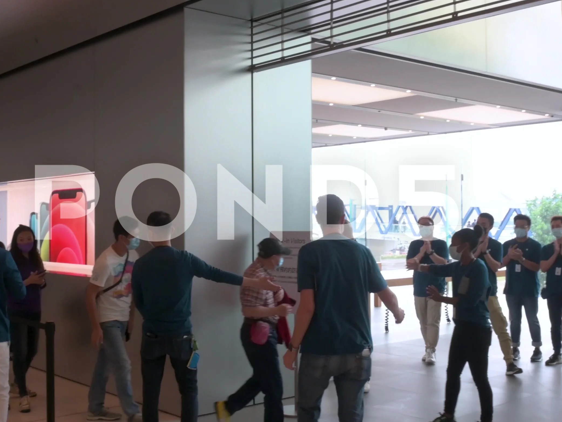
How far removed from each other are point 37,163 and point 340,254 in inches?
190

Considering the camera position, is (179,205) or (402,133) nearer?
(179,205)

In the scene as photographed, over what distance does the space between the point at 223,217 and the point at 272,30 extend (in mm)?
1671

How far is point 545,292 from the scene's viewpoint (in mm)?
8223

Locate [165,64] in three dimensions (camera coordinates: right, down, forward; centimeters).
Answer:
(-96, -121, 585)

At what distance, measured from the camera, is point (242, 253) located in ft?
19.7

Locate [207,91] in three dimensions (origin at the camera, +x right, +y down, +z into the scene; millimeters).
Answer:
(-603, -976, 5806)

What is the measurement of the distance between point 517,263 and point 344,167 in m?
8.38

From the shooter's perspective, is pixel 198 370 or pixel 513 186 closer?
pixel 198 370

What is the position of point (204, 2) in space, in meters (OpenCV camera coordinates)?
(-0.61, -1.66, 5.67)

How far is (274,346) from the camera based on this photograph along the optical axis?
5.01 m

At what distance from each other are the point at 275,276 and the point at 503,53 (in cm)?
485

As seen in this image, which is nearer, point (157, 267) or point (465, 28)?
point (157, 267)

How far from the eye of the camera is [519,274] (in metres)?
8.29

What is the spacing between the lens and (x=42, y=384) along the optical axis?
6.80m

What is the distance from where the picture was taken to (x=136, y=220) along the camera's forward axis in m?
6.13

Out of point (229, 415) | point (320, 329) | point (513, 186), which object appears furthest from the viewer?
point (513, 186)

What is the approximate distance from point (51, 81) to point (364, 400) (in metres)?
4.57

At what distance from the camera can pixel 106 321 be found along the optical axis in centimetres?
523

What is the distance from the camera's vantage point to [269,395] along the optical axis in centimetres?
499

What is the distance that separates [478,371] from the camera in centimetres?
506

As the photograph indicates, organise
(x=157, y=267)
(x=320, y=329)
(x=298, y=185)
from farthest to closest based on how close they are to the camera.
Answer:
(x=298, y=185)
(x=157, y=267)
(x=320, y=329)

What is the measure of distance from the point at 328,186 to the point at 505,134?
3.88 meters
